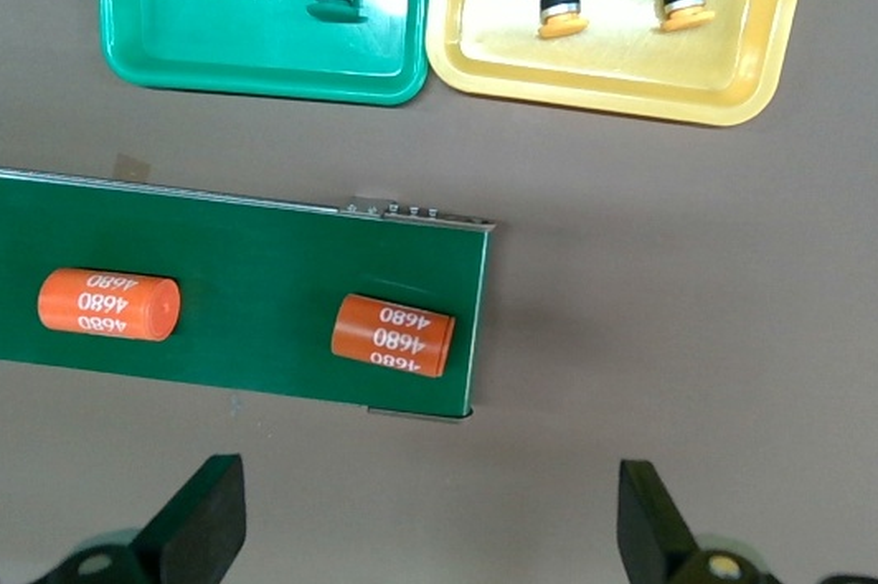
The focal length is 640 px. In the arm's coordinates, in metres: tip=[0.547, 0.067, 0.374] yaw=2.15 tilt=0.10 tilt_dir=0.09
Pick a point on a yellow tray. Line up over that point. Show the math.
Yellow tray: at (712, 75)
Going straight down, the gripper lands at: (479, 240)
Offset right in the image ~ 0.182 m
Offset up in the image ~ 0.120 m
Image right, in the arm's axes = (cos(yaw), sin(yaw)) = (cos(2.15), sin(2.15)) = (-0.547, 0.837)
Image up, in the arm's axes = (-sin(yaw), cos(yaw)) = (-0.837, -0.547)
Move = offset right * image right + offset up * image up = 0.182 * (-0.547, 0.837) + 0.120 * (-0.837, -0.547) = (-0.200, 0.087) m
Target = tip + move = (0.547, 0.067) + (-0.200, 0.087) = (0.347, 0.154) m
Distance to move = sqrt((-0.200)**2 + 0.087**2) = 0.218 m
Already lined up (within 0.02 m)? 0.218 >= 0.02, so no
